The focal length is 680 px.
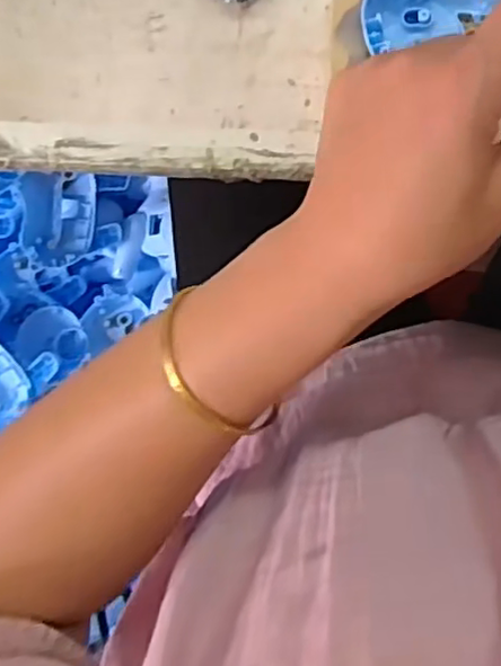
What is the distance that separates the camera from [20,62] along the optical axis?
353 millimetres

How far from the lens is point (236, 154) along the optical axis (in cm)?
34.5

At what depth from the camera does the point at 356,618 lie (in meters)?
0.213

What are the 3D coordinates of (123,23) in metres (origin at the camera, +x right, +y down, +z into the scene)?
(-0.067, -0.163, 0.337)

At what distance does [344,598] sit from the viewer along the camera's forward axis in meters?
0.219

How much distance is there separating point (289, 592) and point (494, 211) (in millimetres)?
132

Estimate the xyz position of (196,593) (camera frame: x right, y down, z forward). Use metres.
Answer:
(-0.014, 0.080, 0.269)

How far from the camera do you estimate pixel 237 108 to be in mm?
338

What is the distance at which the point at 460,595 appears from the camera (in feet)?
0.715

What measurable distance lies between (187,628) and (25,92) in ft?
0.848

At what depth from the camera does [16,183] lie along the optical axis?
0.684 meters

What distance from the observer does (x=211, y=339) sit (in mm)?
258

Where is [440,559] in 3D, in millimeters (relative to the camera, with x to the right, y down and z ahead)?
(61, 64, 229)

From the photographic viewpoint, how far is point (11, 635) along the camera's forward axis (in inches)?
11.59
